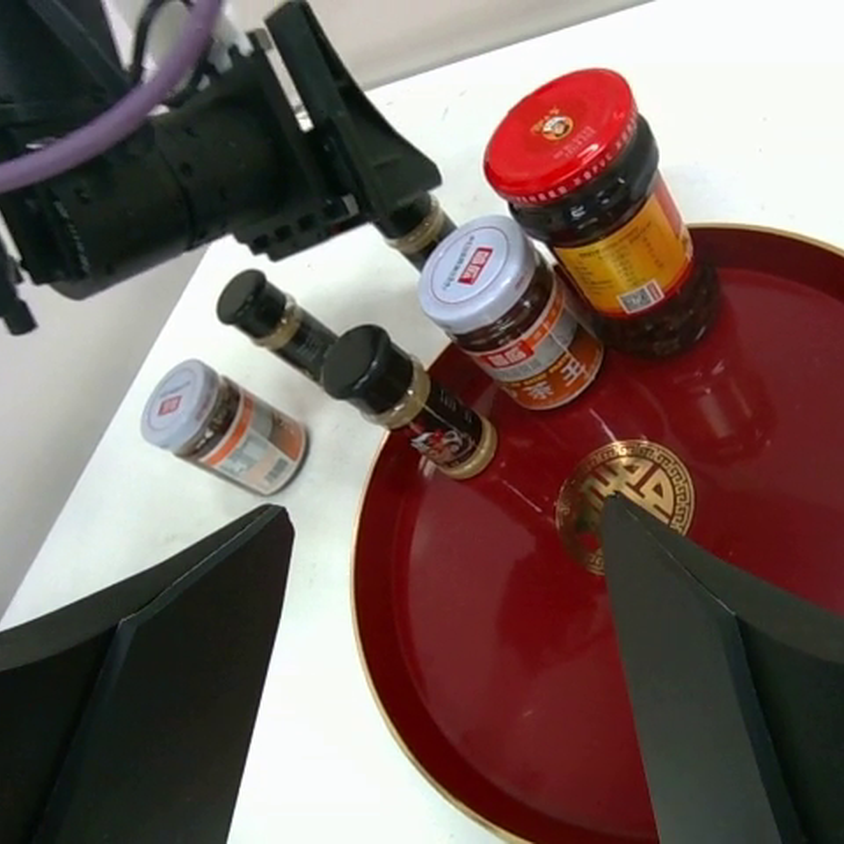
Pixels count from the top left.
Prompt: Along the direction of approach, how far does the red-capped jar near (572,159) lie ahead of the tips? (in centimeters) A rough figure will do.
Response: 16 centimeters.

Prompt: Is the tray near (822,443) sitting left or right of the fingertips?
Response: Right.

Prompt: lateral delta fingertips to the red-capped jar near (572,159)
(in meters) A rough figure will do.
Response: Right: 0.05 meters.

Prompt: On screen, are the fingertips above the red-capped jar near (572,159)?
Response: No.

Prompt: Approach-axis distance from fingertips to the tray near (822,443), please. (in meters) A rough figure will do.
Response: 0.10 meters.

